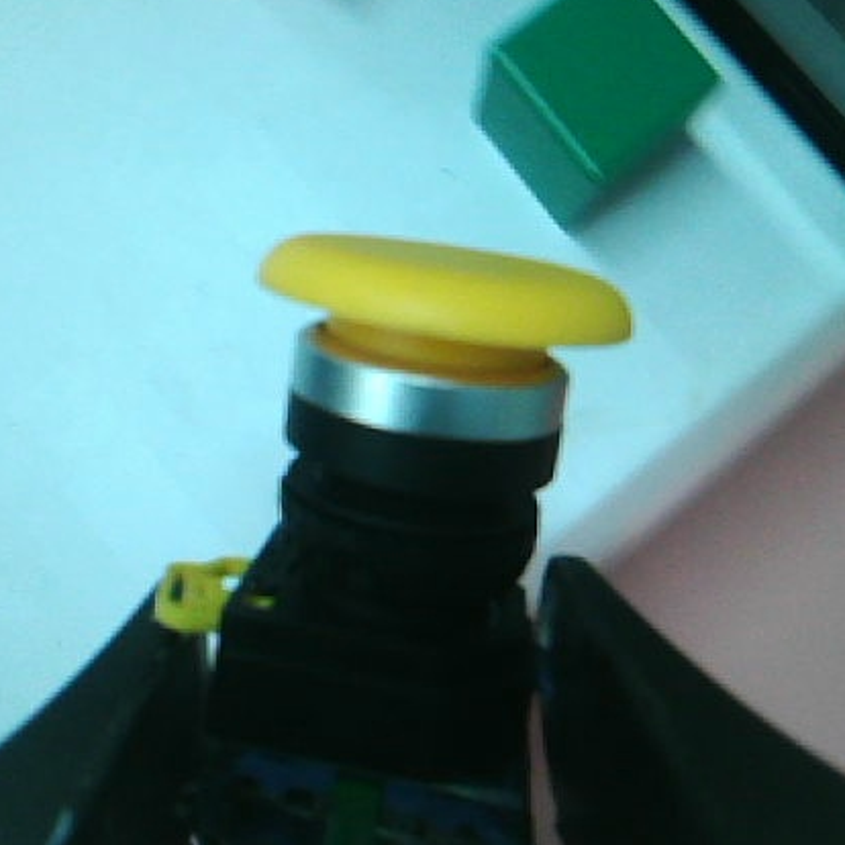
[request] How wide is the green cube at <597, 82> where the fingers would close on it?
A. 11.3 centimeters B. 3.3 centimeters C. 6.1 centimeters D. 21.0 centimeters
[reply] C
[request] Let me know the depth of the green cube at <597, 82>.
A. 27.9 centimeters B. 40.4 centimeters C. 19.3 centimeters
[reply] A
